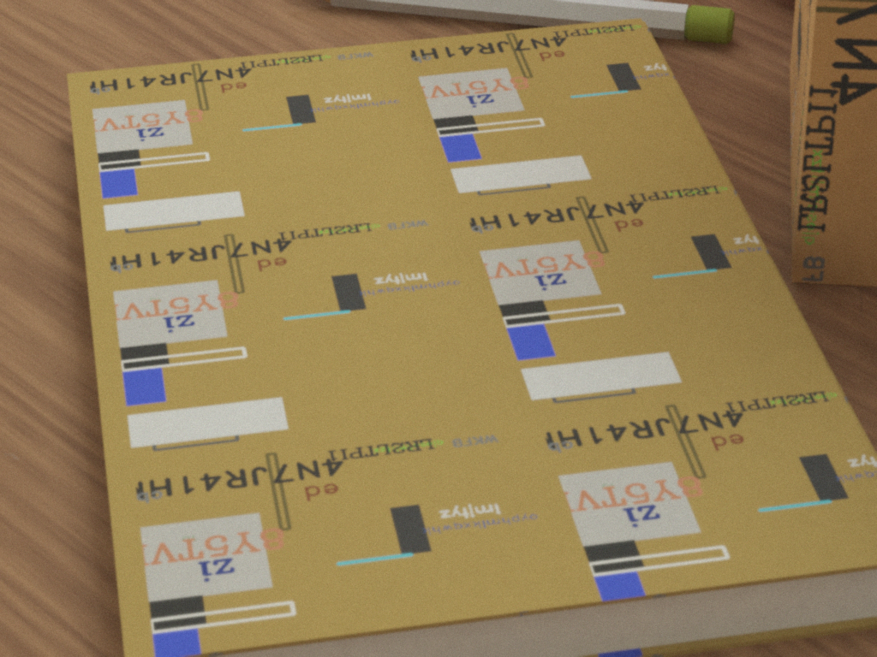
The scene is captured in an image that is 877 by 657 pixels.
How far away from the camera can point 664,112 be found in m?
0.53

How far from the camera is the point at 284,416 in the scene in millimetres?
442

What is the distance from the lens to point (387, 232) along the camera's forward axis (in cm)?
49.3

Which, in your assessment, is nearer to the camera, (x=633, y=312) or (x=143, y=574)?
(x=143, y=574)

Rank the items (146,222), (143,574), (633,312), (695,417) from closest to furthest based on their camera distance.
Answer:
(143,574) → (695,417) → (633,312) → (146,222)

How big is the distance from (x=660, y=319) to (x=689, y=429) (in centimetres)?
3.6

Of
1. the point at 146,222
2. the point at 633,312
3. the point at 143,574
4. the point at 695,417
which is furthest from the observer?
the point at 146,222

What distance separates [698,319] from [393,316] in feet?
0.20

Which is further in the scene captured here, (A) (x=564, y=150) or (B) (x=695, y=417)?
(A) (x=564, y=150)

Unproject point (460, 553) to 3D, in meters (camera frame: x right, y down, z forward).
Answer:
(0.004, 0.039, 0.409)

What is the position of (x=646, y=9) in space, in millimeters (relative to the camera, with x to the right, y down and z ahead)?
(52, -80, 589)

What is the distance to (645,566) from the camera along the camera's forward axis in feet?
1.33

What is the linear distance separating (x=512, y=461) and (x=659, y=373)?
0.04m

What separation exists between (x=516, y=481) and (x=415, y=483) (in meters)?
0.02

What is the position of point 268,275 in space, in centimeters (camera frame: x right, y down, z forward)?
(-3.5, -1.1, 48.1)

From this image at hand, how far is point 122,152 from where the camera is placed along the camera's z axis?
522 millimetres

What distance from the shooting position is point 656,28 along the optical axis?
0.59 meters

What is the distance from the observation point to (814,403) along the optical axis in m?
0.44

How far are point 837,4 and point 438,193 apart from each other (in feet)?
0.32

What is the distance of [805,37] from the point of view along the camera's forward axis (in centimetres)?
50.3

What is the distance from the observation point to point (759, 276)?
1.567 feet

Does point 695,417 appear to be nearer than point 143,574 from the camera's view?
No

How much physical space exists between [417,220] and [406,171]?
0.066 ft
